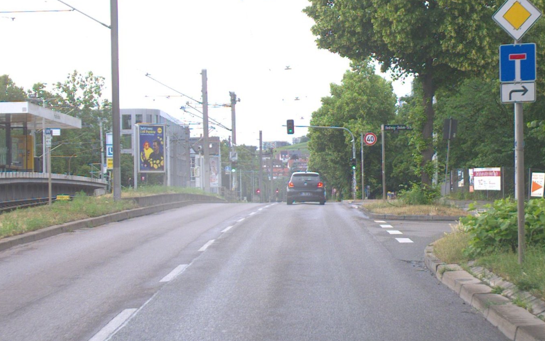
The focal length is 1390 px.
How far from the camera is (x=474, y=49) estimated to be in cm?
3669

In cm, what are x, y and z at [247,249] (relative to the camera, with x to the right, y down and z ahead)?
(-41, 130, 2295)

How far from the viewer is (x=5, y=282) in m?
17.0

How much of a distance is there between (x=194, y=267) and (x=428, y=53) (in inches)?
829

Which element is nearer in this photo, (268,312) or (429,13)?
(268,312)

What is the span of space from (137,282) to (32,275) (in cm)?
203

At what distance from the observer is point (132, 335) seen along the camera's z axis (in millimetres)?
11695

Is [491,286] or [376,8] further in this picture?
[376,8]

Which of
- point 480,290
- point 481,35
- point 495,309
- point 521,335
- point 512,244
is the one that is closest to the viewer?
point 521,335

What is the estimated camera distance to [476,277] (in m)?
16.1

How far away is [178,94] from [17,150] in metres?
18.5

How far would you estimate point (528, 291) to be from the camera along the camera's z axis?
13.1m

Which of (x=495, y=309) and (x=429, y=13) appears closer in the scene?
(x=495, y=309)

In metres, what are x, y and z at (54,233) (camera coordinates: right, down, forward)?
(-4.12, 1.18, 26.23)

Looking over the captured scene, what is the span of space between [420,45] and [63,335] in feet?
86.7

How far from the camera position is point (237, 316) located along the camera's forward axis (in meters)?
13.2

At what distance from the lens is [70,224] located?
96.7 ft

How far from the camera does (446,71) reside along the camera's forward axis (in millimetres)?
38788

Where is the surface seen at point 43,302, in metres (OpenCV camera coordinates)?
(-2.41, 1.37, 14.59)

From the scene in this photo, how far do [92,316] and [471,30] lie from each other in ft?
83.0

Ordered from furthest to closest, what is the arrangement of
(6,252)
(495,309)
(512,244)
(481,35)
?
(481,35), (6,252), (512,244), (495,309)

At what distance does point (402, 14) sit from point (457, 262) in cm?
2005

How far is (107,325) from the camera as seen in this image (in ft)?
39.8
